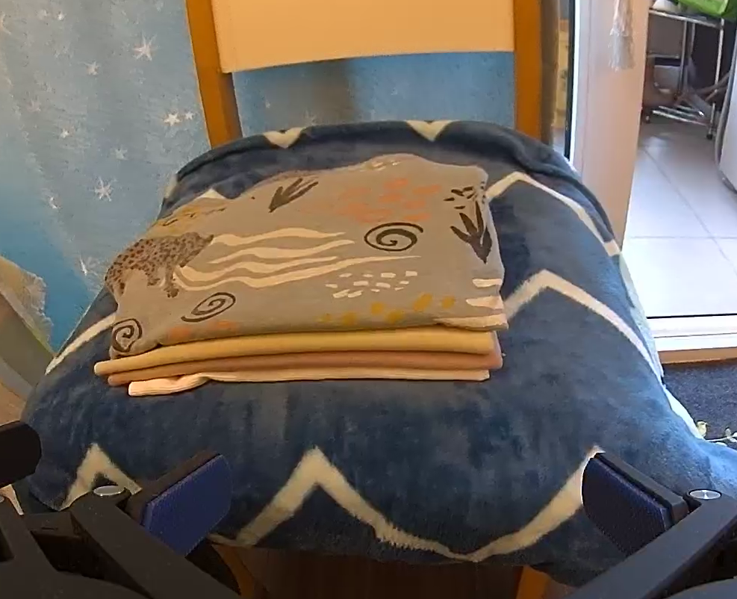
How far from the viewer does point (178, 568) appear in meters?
0.065

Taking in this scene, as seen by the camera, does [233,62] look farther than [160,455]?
Yes

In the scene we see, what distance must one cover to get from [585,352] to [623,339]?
0.033 meters

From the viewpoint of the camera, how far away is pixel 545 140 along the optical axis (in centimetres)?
53.1

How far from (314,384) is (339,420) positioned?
28 millimetres

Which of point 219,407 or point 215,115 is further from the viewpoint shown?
point 215,115

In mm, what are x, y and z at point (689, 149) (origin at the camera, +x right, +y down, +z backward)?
(978, -479, -1472)

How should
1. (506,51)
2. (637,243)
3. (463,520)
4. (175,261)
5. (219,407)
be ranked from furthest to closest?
(637,243) → (506,51) → (175,261) → (219,407) → (463,520)

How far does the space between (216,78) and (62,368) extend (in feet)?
1.108

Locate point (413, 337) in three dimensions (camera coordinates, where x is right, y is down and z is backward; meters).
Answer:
(0.023, 0.020, -0.286)

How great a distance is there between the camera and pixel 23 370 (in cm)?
59.3

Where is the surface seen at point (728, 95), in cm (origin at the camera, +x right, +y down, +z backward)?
(92.6, -55.5, -116.8)

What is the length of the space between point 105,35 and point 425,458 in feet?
1.888

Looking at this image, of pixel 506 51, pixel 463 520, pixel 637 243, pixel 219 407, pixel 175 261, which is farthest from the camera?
pixel 637 243

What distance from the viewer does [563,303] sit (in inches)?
13.21

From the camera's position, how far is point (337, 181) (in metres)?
0.391

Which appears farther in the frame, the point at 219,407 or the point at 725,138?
the point at 725,138

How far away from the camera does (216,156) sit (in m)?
0.540

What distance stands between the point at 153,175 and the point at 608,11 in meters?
0.559

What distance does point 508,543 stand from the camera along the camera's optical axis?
0.253m

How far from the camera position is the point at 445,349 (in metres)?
0.286

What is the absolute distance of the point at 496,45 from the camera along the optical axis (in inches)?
18.60

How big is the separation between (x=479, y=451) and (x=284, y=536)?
0.116 metres
